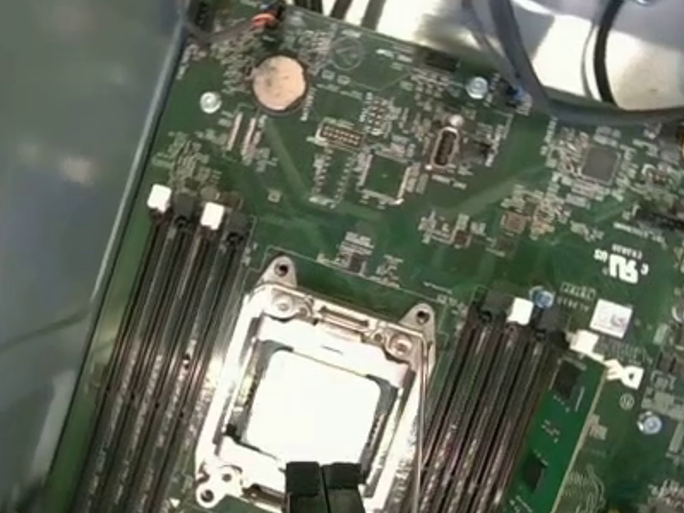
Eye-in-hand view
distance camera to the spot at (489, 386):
26.1cm
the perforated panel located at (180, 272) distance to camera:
perforated panel not found
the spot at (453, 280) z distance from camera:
26.2cm
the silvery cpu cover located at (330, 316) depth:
25.6cm
